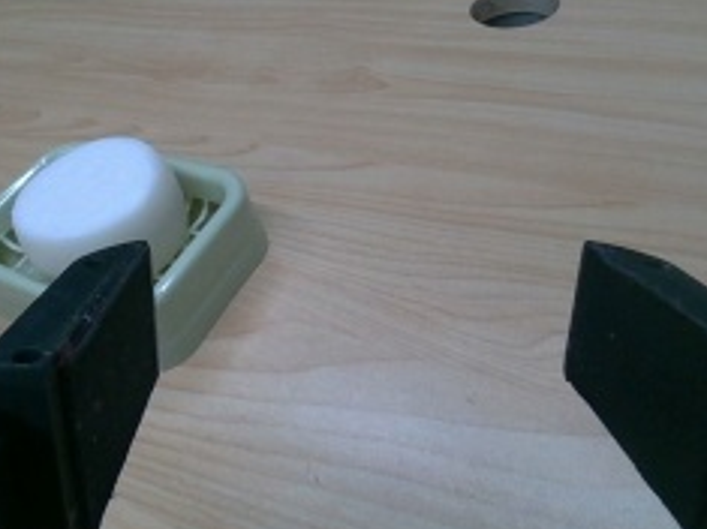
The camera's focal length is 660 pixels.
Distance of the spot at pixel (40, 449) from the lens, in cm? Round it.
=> 7 cm
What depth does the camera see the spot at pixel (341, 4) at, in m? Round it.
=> 0.42 m
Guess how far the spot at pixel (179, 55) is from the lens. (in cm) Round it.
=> 42 cm
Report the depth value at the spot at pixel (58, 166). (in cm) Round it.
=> 26 cm
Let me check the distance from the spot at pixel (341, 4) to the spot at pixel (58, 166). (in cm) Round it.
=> 24 cm
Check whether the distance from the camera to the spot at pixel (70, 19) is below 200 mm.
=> no
